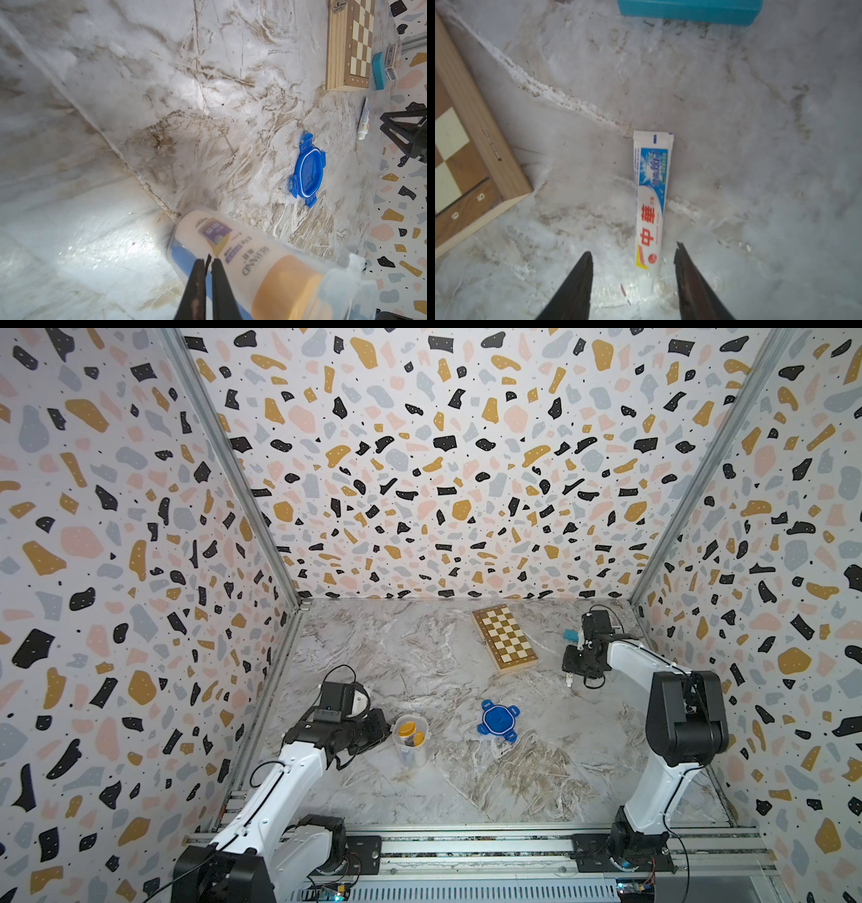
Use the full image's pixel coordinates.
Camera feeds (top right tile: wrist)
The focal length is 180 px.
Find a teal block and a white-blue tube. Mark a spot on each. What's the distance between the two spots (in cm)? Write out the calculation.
Teal block: at (689, 11), depth ≈ 11.8 cm
White-blue tube: at (651, 193), depth ≈ 12.2 cm
Offset in the image plane ≈ 11.5 cm
Depth offset = 12.2 − 11.8 = 0.4 cm
Distance = √(offset in the image plane² + depth offset²) = √(11.5² + 0.4²) = 11.5 cm
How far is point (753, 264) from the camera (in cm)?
12.7
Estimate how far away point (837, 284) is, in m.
0.120
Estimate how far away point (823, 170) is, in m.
0.118
